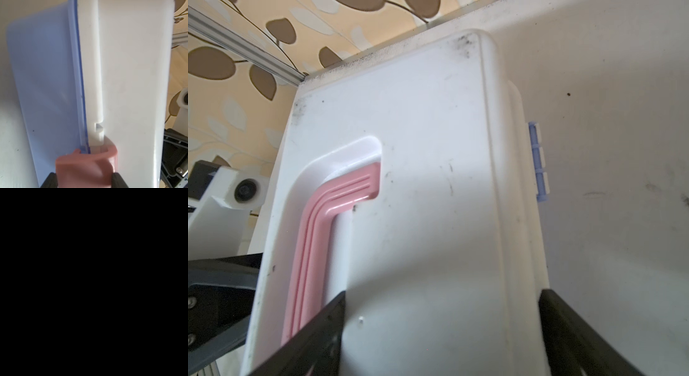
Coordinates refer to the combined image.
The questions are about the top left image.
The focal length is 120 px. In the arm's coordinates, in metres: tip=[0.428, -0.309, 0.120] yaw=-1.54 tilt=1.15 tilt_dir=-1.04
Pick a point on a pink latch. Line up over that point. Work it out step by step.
Pink latch: at (82, 180)
Where the gripper would land: (83, 180)
Error right in the image ≈ -0.005 m
Error up in the image ≈ 0.003 m
Image right, in the arm's axes = (cos(yaw), sin(yaw)) = (cos(-1.54), sin(-1.54)) = (0.031, -1.000)
Image up, in the arm's axes = (-sin(yaw), cos(yaw)) = (1.000, 0.031)
Move = error right × image right + error up × image up = -0.005 × (0.031, -1.000) + 0.003 × (1.000, 0.031) = (0.003, 0.005) m
New position = tip + move = (0.428, -0.309) + (0.003, 0.005) = (0.431, -0.304) m
Distance to move = √(0.003² + 0.005²) = 0.006 m
Already lined up (within 0.02 m)? 0.006 < 0.02, so yes
